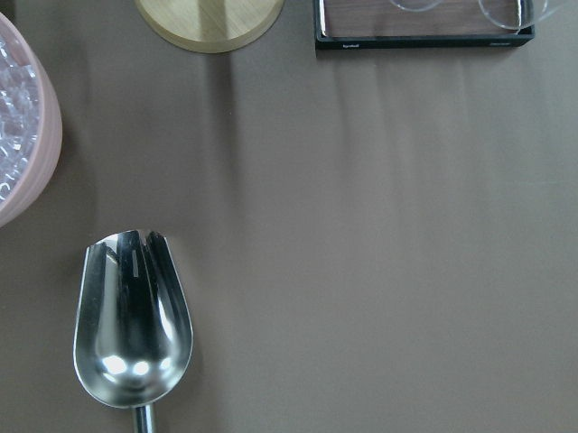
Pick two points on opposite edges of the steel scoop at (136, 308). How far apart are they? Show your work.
Physical size: about 14.6 cm
Endpoints: (127, 408), (144, 232)
Apparent size = sqrt((144 - 127)^2 + (408 - 232)^2) = 177 px
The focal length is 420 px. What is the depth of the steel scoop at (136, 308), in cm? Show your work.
Distance from the camera = focal length * physical size / apparent size = 420 * 14.6 / 177 = 34.6 cm
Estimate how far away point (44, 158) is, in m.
0.314
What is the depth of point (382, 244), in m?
0.397
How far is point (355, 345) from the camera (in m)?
0.388
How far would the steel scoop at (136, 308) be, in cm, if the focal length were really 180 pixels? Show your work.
Distance from the camera = focal length * physical size / apparent size = 180 * 14.6 / 177 = 14.8 cm
